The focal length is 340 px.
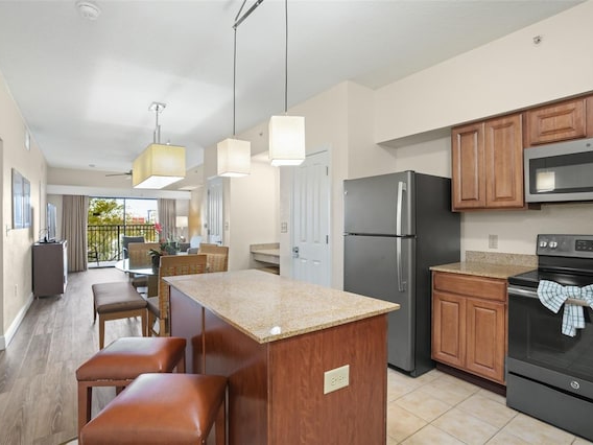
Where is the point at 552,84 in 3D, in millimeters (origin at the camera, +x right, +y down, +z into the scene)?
(1826, -985, 2387)

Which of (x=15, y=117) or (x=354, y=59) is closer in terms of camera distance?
(x=354, y=59)

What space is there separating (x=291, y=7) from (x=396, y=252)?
201 centimetres

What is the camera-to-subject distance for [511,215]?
9.65 feet

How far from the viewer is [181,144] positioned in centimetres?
635

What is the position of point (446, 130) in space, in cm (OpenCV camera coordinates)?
(140, -86, 315)

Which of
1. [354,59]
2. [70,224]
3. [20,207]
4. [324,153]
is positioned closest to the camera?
[354,59]

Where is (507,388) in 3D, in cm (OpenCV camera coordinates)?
(150, 117, 238)

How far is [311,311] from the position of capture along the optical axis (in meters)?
1.51

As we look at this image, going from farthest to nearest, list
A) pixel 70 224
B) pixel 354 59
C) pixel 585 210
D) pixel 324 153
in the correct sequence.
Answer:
pixel 70 224
pixel 324 153
pixel 354 59
pixel 585 210

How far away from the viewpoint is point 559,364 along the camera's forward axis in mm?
2134

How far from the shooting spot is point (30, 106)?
14.3 feet

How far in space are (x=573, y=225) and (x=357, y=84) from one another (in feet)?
7.60

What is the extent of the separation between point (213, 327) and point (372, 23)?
7.73ft

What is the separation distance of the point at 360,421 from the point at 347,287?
1.97 m

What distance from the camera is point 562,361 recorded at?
6.95 ft

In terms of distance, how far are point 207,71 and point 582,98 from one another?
3.06 m

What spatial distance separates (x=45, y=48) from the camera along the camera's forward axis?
2.91 metres

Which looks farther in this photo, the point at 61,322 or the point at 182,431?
the point at 61,322

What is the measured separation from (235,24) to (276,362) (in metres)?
2.25

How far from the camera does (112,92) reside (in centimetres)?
386

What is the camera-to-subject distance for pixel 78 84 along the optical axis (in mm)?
3631

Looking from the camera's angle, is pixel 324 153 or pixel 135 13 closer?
pixel 135 13
